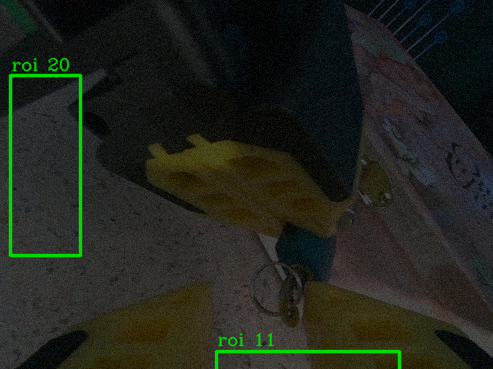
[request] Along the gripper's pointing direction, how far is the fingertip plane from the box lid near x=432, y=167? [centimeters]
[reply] 7.4 cm.
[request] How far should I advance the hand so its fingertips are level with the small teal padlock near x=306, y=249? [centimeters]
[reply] 0.9 cm.
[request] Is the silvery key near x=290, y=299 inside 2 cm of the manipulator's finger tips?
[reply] Yep.
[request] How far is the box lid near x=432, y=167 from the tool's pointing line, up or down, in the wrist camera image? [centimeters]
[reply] Up: 0.8 cm.
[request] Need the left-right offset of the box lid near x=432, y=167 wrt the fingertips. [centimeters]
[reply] Right: 8.6 cm.
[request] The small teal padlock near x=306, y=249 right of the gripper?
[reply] Yep.
